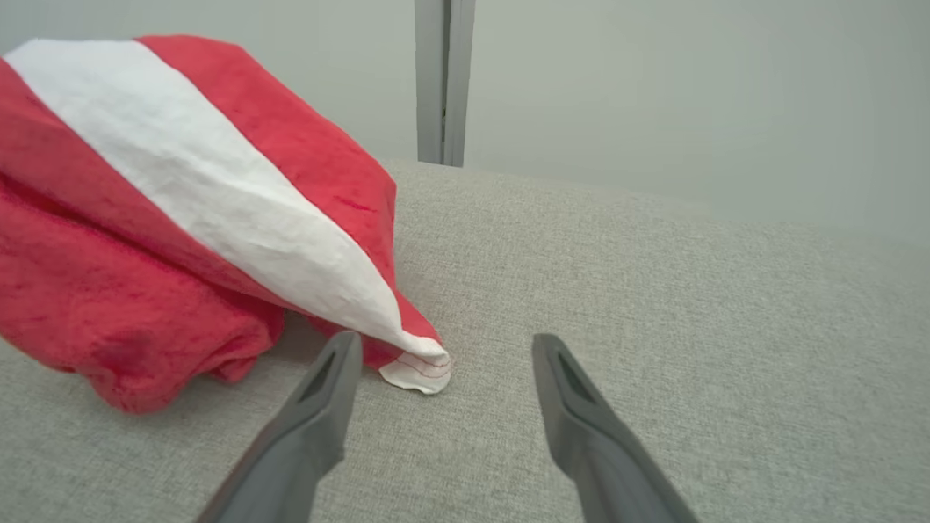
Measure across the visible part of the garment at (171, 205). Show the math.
Real span ≈ 12.1 cm
Opposite edges: (160, 37), (184, 383)
Apparent span = sqrt((184 - 160)^2 + (383 - 37)^2) = 347 px
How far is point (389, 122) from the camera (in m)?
0.67
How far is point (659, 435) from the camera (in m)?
0.17
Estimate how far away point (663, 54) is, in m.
0.53
